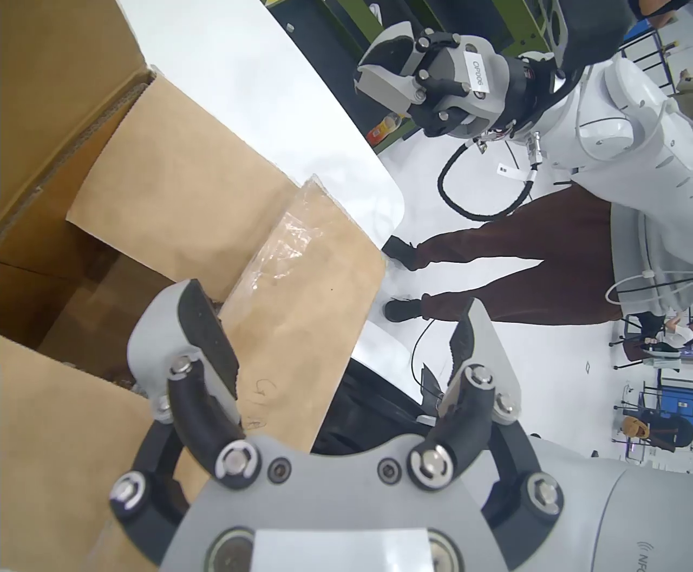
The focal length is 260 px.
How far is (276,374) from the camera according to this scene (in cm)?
19.4

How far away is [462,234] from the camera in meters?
1.024

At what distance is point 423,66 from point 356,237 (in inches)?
5.92

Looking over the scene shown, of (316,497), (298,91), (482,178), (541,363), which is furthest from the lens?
(541,363)

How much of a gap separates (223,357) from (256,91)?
0.421 m

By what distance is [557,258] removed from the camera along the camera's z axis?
26.99 inches

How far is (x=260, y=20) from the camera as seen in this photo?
1.224 ft

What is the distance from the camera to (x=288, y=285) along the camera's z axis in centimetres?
19.9

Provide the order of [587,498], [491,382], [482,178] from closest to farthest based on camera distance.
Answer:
[491,382] < [587,498] < [482,178]

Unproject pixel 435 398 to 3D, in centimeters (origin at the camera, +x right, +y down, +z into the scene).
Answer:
(34.0, 37.7, 88.0)

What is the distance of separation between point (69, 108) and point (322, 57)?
1260 mm

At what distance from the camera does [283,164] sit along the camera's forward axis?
38.5 centimetres

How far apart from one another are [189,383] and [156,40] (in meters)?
0.451

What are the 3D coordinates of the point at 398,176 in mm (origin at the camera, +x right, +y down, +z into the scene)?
(322, -586, 1334)

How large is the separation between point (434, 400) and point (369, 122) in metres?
1.167

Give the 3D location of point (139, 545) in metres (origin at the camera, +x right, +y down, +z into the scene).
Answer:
(-0.044, 0.057, 0.051)

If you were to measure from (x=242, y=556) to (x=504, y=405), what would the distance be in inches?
3.05

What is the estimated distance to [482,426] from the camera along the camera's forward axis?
0.068m

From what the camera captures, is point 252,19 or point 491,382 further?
point 252,19

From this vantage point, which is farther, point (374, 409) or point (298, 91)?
point (374, 409)

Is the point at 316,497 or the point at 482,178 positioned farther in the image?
the point at 482,178

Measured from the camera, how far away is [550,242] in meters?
0.691

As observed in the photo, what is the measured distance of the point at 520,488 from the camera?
0.206ft
